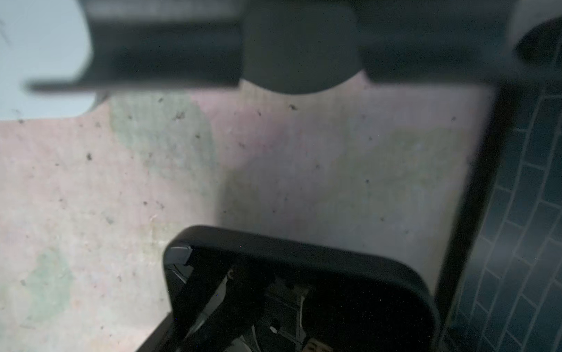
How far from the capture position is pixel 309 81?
76mm

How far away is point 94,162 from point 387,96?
0.10 metres

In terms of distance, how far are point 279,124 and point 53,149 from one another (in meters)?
0.08

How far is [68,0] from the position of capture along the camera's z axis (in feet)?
0.21

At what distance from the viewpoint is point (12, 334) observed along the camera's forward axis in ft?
0.33

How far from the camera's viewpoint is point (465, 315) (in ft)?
0.29

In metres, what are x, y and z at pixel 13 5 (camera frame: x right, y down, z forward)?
(-0.075, -0.045, 0.065)

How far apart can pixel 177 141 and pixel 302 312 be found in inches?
2.64

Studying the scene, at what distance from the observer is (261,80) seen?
0.249 ft

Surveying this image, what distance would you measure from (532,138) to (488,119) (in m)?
0.01

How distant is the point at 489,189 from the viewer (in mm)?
79

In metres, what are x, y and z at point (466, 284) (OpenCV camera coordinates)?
(0.067, 0.036, 0.086)

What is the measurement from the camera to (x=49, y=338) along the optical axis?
0.10m

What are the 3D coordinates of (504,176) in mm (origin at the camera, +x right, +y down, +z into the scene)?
(71, 0, 76)

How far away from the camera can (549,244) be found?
0.08 metres

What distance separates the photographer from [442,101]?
3.04 inches

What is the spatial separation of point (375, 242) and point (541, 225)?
0.05 meters

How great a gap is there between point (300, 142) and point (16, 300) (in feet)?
0.43
